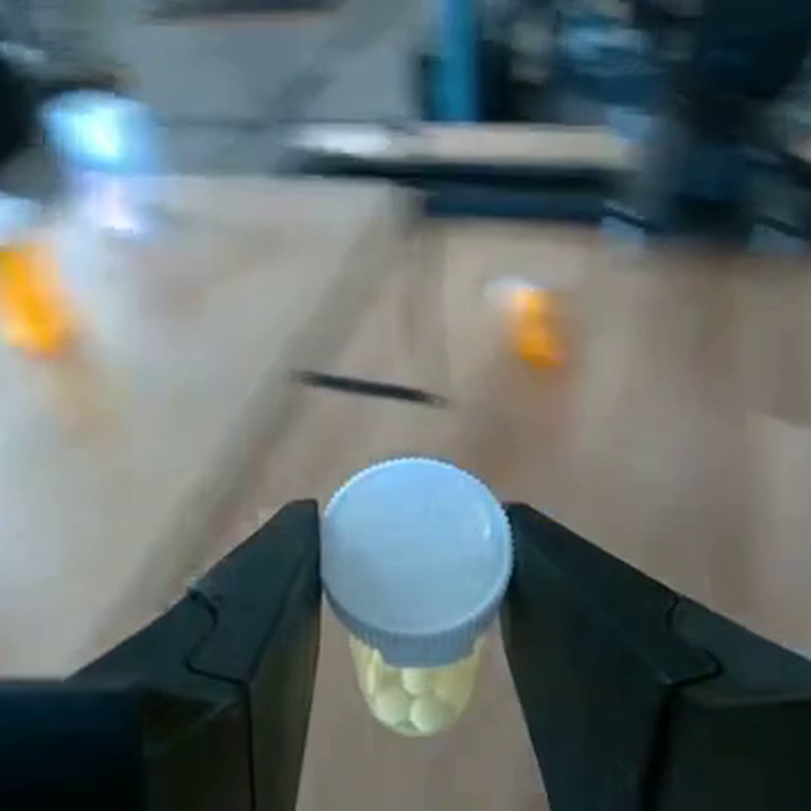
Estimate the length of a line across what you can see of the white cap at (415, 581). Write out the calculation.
Physical size ≈ 2.7 cm
Opposite edges: (412, 666), (421, 461)
Apparent size = √((421 − 412)² + (666 − 461)²) = 205 px
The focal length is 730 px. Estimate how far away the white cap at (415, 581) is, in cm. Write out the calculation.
Distance = focal length × physical size / apparent size = 730 × 2.7 / 205 = 9.6 cm
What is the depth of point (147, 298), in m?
0.329
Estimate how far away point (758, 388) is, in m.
0.435
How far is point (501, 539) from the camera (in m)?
0.095
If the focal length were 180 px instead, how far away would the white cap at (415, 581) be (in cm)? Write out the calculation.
Distance = focal length × physical size / apparent size = 180 × 2.7 / 205 = 2.4 cm
